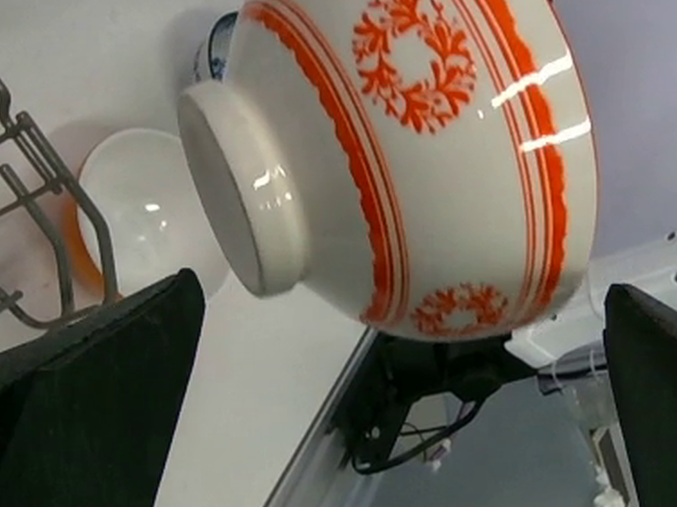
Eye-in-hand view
In this image, the depth of the surface at 378,6 is roughly 12.9 cm.
As for the surface at 509,114 and the surface at 492,446, the farther away is the surface at 492,446.
The distance of the surface at 492,446 from the surface at 255,101 is about 72.7 cm.
The surface at 437,365 is at a depth of 63.2 cm.
